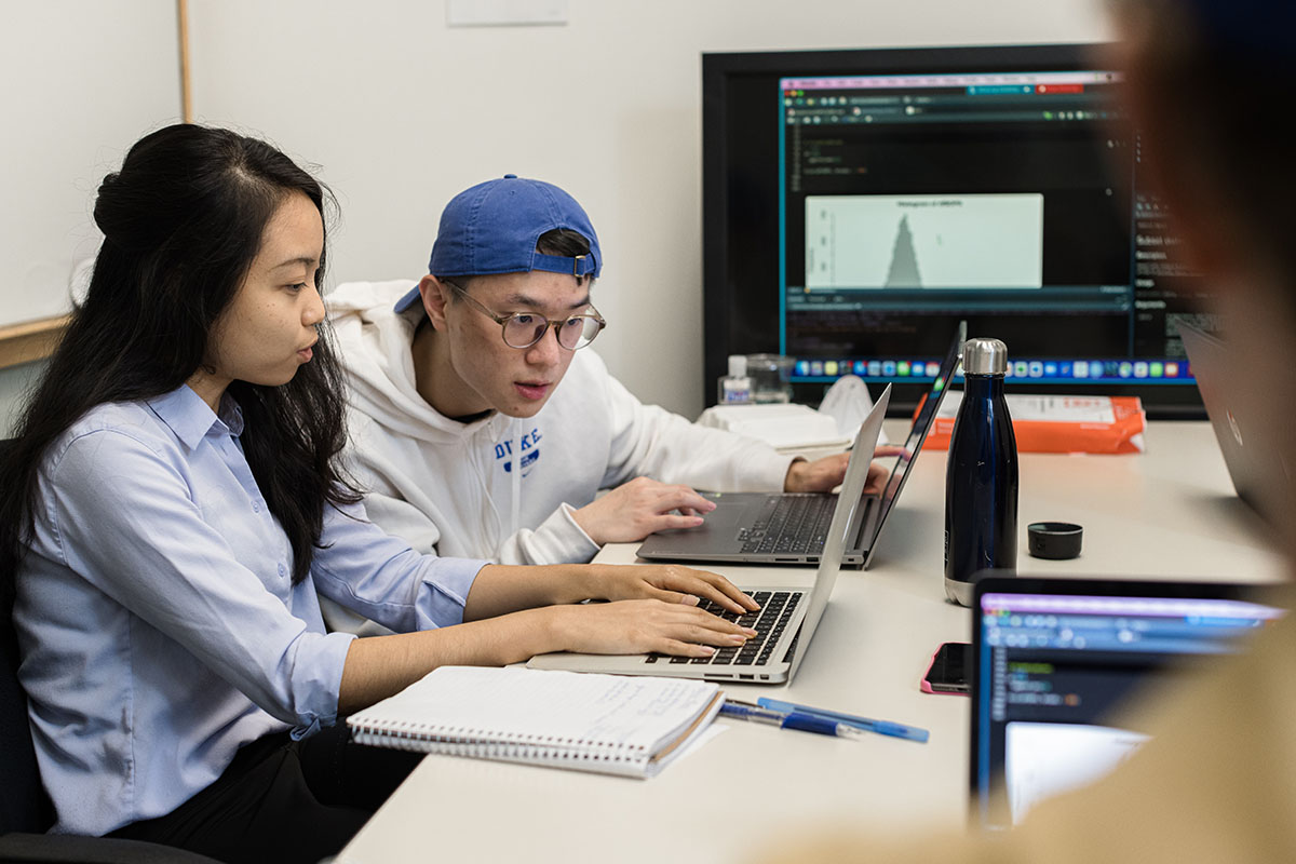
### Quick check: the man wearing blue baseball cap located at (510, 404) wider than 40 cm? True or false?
True

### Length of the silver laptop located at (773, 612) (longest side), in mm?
About 406 mm

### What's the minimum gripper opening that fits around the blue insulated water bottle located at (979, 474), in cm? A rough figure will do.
About 7 cm

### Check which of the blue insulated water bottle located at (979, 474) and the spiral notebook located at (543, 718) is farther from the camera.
The blue insulated water bottle

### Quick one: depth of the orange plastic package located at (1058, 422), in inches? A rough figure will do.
About 103 in

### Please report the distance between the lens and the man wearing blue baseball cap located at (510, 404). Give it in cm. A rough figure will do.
About 222 cm

